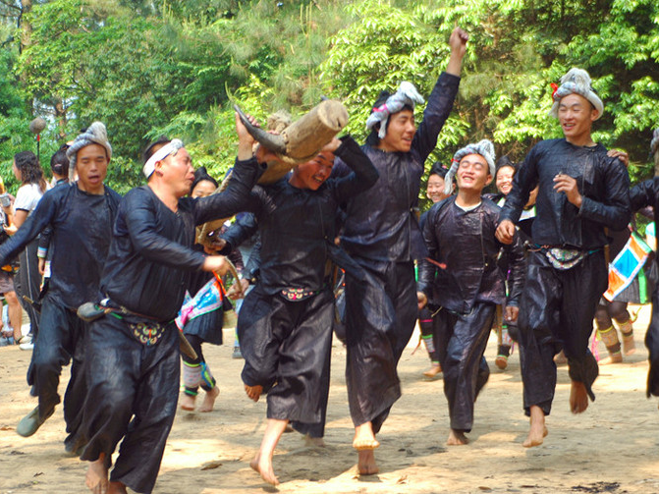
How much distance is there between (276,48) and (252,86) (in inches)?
102

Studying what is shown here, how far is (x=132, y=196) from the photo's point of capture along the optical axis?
4.97 metres

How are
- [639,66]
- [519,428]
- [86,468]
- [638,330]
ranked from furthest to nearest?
[639,66] > [638,330] > [519,428] > [86,468]

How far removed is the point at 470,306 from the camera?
678 cm

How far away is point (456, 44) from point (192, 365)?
3.49 m

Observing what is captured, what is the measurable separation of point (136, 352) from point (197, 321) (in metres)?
2.90

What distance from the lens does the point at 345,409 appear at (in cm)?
845

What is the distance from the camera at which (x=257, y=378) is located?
556 cm

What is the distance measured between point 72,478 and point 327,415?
2787 millimetres

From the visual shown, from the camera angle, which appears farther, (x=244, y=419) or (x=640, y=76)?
(x=640, y=76)

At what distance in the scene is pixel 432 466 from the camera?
5.83 meters

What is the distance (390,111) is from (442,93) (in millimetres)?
368

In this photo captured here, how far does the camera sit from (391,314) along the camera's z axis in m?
5.76

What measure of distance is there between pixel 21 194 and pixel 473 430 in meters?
6.61

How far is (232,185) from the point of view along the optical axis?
5364 millimetres

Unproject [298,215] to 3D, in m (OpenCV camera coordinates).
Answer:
(-0.19, -0.19, 5.62)

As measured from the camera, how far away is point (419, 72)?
2175 cm

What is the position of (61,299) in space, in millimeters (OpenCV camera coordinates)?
(-1755, 341, 6190)

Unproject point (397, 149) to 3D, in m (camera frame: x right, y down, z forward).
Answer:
(0.43, -0.62, 6.05)

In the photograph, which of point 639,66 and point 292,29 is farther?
point 292,29

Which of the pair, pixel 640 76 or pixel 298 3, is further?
pixel 298 3

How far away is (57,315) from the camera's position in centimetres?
618

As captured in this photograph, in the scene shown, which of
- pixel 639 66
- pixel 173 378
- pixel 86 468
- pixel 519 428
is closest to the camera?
pixel 173 378
